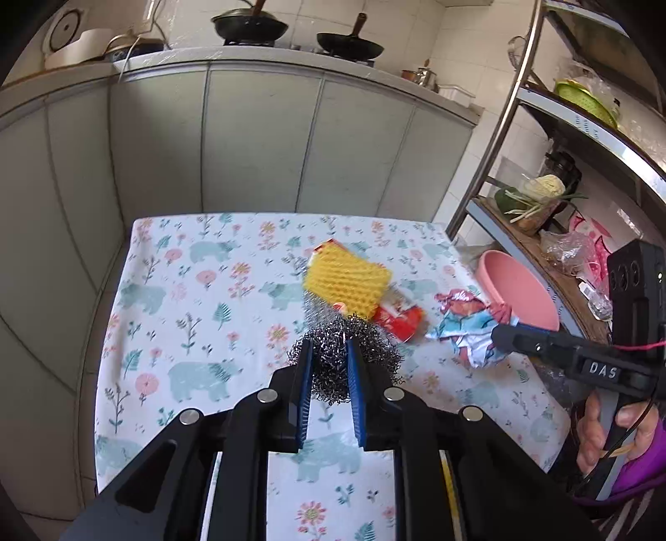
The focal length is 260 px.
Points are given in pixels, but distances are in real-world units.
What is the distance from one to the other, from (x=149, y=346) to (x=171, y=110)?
84.5 centimetres

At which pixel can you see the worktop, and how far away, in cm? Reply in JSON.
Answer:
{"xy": [199, 316], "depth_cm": 22.9}

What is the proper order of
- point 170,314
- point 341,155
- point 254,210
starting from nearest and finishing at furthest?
point 170,314 < point 341,155 < point 254,210

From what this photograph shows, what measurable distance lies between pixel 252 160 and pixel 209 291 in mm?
772

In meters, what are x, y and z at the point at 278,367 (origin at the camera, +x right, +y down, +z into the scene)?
(-0.046, 0.074, 0.214)

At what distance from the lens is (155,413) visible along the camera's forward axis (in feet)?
0.50

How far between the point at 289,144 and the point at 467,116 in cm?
83.2

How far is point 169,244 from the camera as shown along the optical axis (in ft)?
0.92

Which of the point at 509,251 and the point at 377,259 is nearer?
the point at 377,259

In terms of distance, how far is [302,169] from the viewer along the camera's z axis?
93.9cm

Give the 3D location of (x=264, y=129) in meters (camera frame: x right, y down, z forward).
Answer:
(-0.236, -0.547, 0.773)

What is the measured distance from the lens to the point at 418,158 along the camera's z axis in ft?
3.38

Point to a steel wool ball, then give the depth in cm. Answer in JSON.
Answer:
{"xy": [341, 358], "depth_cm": 12.9}

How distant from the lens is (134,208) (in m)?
0.79

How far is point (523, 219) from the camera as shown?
537mm

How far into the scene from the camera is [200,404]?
0.17 m

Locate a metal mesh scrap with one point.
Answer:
[316, 306]

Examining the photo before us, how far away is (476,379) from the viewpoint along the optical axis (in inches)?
9.82

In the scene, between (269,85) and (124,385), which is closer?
(124,385)

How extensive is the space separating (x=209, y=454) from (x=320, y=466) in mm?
136
